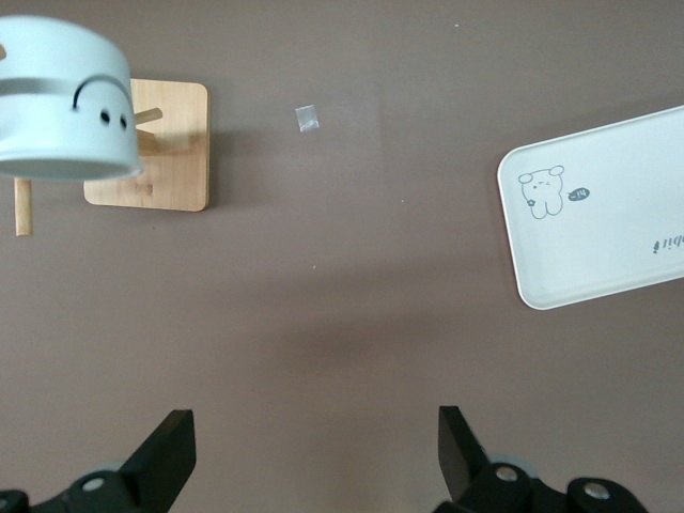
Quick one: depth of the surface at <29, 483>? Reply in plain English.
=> Approximately 0.619 meters.
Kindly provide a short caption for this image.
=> Gripper above a mug on a wooden stand and a white tray
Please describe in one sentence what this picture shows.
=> A black two-fingered gripper is positioned over a plain brownish-grey surface on which there are a white mug with a smiling face hanging upside down on a wooden stand, a white tray with a small cartoon animal drawing, and a small silvery scrap.
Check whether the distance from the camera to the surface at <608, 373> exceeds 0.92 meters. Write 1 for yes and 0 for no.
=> 0
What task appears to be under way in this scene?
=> Possibly moving a mug between a wooden stand and a tray
